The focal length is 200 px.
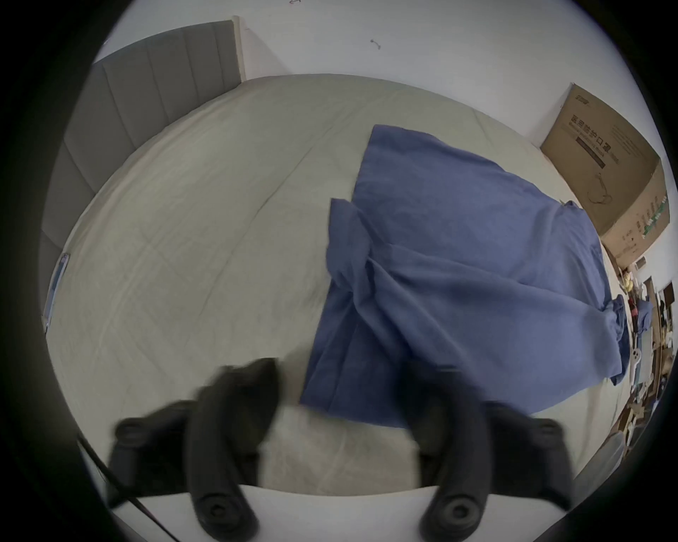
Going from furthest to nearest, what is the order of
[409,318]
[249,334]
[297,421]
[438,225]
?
[438,225], [409,318], [249,334], [297,421]

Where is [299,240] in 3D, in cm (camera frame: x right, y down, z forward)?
(-3.1, -2.5, 15.4)

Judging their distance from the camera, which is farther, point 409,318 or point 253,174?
point 253,174

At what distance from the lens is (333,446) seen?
8.9 centimetres

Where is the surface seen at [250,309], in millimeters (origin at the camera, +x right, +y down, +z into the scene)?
(-61, 26, 126)

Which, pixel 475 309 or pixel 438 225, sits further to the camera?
pixel 438 225

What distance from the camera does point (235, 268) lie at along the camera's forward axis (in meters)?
0.140

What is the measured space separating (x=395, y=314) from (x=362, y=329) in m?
0.026

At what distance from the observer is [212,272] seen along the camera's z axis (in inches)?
5.41

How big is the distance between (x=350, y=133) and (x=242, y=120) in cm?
21.7

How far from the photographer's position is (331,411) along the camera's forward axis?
9.8 cm

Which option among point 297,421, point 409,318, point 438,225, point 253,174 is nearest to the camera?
point 297,421

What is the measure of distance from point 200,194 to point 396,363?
25.3 cm

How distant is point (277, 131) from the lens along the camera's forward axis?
0.245m

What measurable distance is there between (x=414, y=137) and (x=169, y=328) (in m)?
0.352

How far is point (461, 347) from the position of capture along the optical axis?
0.438 feet

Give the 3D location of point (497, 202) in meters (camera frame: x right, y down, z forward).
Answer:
(0.213, -0.093, 0.204)

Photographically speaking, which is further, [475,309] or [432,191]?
[432,191]

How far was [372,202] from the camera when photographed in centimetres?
17.7

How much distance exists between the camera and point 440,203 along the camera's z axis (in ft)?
0.613

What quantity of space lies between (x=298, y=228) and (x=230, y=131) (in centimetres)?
27.7

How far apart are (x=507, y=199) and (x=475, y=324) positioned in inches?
8.30

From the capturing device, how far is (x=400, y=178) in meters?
0.200
